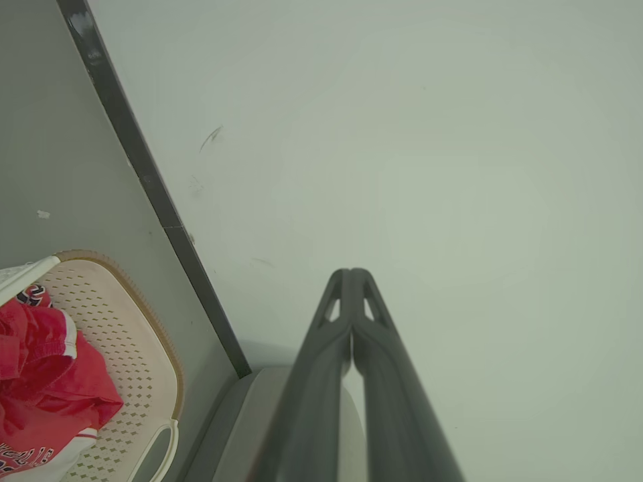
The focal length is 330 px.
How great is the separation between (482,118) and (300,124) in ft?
0.90

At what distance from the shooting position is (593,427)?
74.8 cm

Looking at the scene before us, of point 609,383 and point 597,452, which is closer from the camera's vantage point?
point 609,383

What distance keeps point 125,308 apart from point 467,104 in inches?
20.95

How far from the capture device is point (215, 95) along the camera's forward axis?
0.52 m

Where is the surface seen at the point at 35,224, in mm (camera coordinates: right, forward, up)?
(-371, 447, 21)

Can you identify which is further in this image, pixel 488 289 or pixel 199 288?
pixel 199 288

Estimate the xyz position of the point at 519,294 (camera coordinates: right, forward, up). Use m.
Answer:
(0.378, 0.594, -0.105)

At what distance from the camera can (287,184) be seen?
0.57 m

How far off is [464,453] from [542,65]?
0.99 metres

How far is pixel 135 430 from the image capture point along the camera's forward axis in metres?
0.46

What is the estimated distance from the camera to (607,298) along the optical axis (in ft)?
1.82

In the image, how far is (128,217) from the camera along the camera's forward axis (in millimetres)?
592

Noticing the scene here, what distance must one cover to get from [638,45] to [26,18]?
2.618ft

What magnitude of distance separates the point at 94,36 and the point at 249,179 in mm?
307

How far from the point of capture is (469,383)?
0.75m

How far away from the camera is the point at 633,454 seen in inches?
30.37

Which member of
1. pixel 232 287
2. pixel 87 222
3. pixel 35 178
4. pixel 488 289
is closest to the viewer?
pixel 35 178

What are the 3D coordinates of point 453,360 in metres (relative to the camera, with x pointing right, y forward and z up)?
(0.298, 0.723, -0.273)

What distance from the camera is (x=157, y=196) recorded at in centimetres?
63.3

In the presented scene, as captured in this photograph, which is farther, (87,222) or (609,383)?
(609,383)

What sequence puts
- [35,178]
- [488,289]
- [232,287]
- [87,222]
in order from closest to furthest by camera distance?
1. [35,178]
2. [87,222]
3. [488,289]
4. [232,287]

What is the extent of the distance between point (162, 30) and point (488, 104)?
18.92 inches
